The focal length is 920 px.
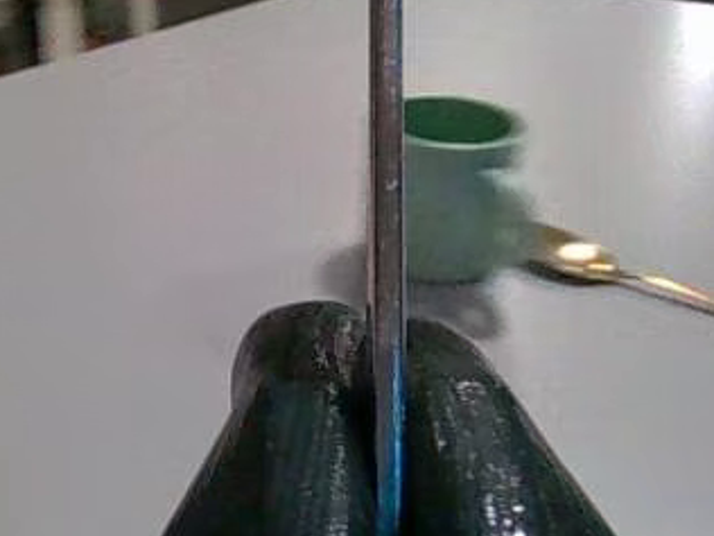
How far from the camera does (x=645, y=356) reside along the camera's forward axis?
1.434ft

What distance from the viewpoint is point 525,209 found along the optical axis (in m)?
0.461

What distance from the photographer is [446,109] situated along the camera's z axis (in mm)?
515

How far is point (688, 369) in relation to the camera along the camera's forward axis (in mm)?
430

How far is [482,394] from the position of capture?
76mm

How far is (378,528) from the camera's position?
6.7 centimetres

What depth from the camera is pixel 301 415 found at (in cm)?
7.0

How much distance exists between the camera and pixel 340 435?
0.229ft
